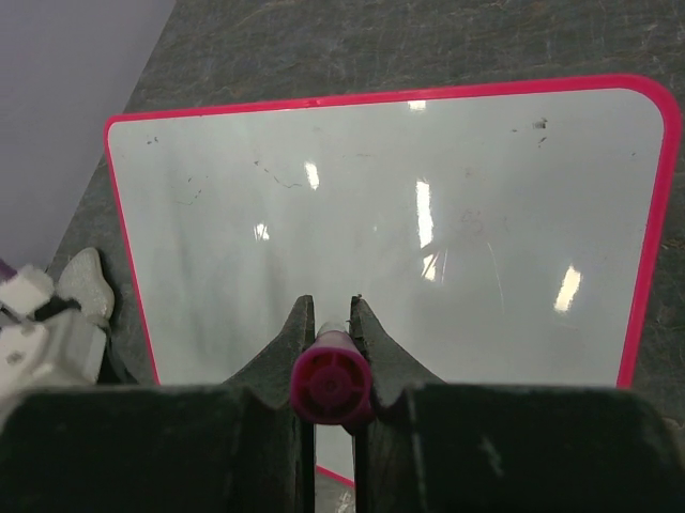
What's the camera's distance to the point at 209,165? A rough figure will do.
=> about 31 cm
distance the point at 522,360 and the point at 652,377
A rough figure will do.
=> about 14 cm
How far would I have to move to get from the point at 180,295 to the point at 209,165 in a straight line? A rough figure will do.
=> about 13 cm
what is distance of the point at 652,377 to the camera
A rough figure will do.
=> about 29 cm
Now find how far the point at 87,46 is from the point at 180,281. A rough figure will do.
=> about 60 cm
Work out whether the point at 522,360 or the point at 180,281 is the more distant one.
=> the point at 180,281
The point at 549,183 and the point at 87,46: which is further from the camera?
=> the point at 87,46
